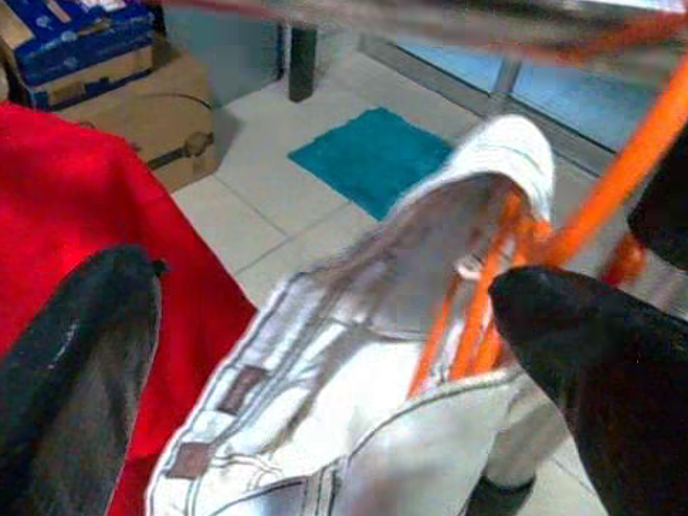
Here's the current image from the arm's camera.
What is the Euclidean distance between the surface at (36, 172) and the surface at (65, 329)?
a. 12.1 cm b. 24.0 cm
b
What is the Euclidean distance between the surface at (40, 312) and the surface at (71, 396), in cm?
1.7 cm
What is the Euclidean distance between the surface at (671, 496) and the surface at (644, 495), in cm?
0.5 cm
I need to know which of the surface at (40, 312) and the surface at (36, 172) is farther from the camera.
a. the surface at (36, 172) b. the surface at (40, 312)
a
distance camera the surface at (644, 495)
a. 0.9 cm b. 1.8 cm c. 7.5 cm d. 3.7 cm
c
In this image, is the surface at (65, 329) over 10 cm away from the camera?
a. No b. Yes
a
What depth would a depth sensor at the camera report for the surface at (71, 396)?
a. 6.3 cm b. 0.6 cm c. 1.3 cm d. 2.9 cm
a
